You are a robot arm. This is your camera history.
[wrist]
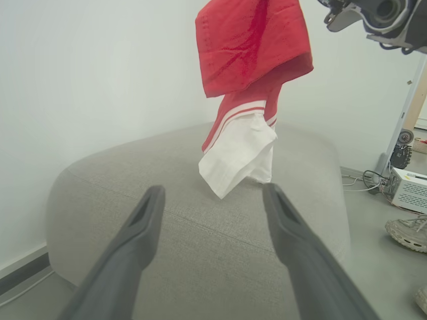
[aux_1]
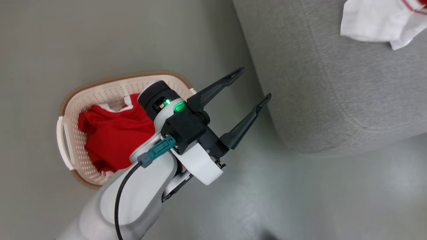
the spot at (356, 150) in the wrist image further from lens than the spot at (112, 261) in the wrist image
Yes.
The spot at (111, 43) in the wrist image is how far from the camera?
The camera depth at the spot at (111, 43) in the wrist image is 656 millimeters.
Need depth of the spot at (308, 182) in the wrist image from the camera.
The camera depth at the spot at (308, 182) in the wrist image is 479 millimeters.
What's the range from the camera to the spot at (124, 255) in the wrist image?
Relative to the camera, the spot at (124, 255) in the wrist image sits at a depth of 74 millimeters.
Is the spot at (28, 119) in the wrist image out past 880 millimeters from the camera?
No.
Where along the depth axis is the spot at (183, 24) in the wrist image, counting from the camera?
From where the picture was taken, the spot at (183, 24) in the wrist image is about 876 millimeters away.
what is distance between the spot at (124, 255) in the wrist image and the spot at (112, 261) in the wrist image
In the real scene, the spot at (124, 255) in the wrist image and the spot at (112, 261) in the wrist image are separated by 4 millimeters, point to point.
